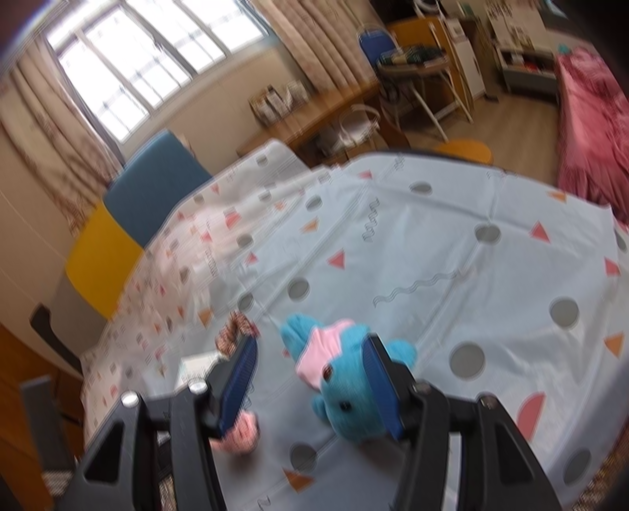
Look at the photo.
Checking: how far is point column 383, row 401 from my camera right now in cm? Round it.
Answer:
8 centimeters
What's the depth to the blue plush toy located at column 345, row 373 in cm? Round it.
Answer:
14 centimeters
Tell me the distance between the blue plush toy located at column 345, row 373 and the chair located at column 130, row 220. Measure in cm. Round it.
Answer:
92 centimeters
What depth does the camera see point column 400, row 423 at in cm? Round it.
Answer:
6 centimeters
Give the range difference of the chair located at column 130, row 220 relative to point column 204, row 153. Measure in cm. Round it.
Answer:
-27 centimeters
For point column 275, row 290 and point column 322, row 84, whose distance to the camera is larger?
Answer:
point column 322, row 84
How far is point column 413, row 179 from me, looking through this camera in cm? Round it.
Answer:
30 centimeters
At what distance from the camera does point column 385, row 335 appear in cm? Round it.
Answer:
21 centimeters
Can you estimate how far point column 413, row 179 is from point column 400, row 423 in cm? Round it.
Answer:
33 centimeters
